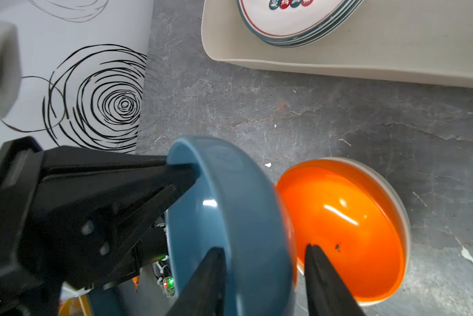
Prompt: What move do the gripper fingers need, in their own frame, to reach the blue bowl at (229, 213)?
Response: Left by 12 millimetres, up by 20 millimetres, forward by 3 millimetres.

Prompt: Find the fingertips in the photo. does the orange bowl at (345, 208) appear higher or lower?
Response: Higher.

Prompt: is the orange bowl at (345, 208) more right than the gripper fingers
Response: Yes.

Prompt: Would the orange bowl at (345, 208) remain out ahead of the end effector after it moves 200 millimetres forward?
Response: No.

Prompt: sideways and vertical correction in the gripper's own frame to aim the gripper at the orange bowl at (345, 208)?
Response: Right by 74 millimetres, down by 61 millimetres.

